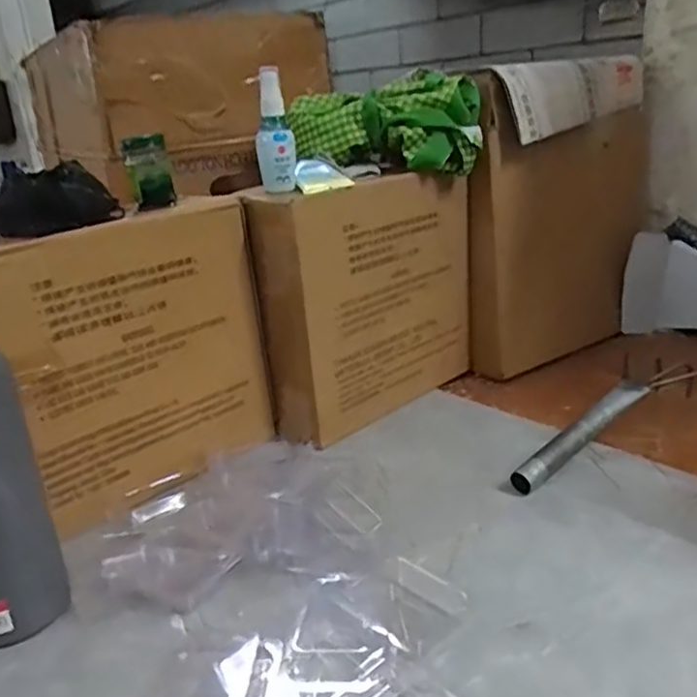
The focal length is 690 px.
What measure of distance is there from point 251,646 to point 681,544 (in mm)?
351

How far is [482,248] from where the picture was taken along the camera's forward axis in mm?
884

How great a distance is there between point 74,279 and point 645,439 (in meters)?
0.605

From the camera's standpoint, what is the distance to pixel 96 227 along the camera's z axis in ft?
2.027

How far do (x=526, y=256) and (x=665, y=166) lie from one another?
28.7 centimetres

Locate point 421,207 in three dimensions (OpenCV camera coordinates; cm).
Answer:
(8.6, -16.5, 81.2)

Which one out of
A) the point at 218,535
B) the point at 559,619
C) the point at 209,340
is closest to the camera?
the point at 559,619

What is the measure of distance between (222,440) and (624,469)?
41.3 centimetres

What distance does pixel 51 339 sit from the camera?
596 mm

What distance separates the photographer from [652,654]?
0.458m

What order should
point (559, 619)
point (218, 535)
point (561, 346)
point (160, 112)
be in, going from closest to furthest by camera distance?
point (559, 619), point (218, 535), point (160, 112), point (561, 346)

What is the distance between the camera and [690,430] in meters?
0.766

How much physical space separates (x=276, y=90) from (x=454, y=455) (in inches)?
16.58

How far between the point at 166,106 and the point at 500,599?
685 millimetres

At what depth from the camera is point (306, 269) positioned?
0.685 m

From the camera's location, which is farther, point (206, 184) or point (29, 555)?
point (206, 184)

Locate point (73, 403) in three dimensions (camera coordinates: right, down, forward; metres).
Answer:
(-0.249, 0.050, 0.627)

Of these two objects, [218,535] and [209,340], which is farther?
[209,340]

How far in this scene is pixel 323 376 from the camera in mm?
753

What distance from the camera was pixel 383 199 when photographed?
76.4 centimetres

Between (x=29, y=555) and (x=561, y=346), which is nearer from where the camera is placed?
(x=29, y=555)

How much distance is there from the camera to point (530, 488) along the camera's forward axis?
2.130ft

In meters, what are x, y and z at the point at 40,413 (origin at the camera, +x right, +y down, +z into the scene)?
(-0.268, 0.057, 0.603)
